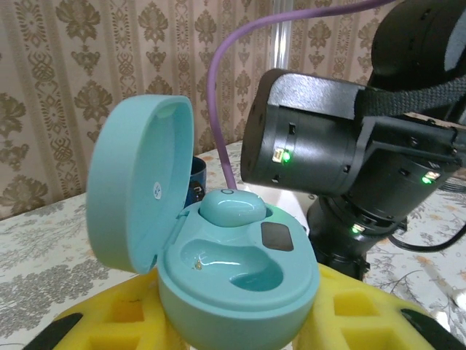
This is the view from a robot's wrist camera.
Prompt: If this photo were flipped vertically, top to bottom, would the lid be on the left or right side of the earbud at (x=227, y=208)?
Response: left

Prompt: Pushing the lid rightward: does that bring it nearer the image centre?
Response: yes

